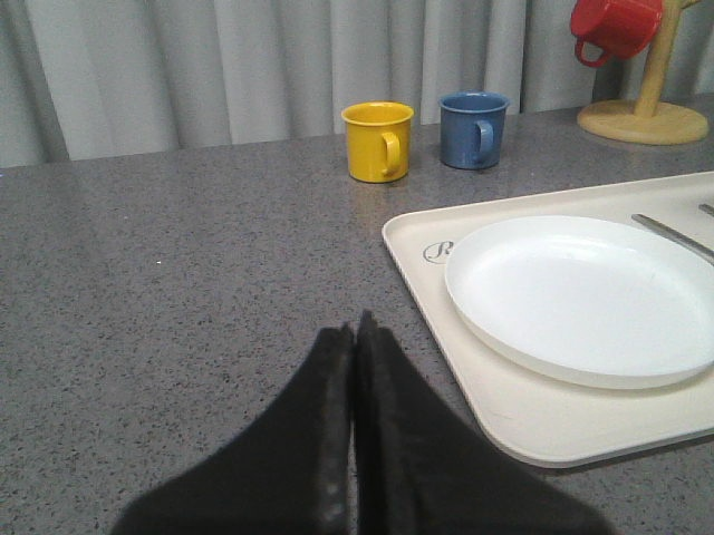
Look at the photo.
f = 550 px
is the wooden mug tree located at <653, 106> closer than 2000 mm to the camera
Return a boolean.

true

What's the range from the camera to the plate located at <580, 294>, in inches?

approximately 15 in

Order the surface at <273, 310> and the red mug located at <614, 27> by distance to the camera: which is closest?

the surface at <273, 310>

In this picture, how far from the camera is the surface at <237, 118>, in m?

approximately 0.70 m

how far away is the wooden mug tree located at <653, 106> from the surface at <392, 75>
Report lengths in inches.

approximately 13 in

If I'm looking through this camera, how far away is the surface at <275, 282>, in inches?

approximately 17 in

